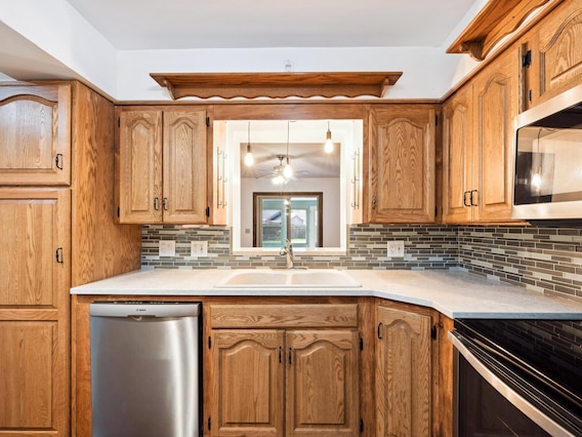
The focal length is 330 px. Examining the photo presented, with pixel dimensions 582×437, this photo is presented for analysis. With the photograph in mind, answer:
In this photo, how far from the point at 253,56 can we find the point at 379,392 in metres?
2.07

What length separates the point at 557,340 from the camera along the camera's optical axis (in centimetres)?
105

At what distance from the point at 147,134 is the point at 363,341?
5.87 feet

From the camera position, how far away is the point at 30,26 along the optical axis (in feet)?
4.80

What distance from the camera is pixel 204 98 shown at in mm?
2073

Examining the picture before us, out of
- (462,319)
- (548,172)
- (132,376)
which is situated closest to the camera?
(548,172)

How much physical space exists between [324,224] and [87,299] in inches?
62.6

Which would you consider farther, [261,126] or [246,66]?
[261,126]

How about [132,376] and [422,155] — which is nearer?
[132,376]

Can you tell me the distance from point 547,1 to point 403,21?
30.5 inches

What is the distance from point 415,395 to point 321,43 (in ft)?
6.66

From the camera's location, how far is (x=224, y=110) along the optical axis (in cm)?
210

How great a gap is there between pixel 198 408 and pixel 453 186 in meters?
1.87

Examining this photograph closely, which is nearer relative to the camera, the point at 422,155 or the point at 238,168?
the point at 422,155

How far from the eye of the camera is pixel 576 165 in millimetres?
979

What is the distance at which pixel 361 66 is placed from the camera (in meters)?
2.07

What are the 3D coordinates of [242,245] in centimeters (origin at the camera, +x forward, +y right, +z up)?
(253, -37, -21)

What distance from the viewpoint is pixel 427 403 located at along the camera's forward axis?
1553mm

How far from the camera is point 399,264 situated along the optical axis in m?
2.37

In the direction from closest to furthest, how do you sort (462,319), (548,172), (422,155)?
1. (548,172)
2. (462,319)
3. (422,155)

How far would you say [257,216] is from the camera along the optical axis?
2.56 m

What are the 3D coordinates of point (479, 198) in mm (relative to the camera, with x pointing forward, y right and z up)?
(1638, 942, 100)

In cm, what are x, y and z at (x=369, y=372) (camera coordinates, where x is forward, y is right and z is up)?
(173, 41, -81)
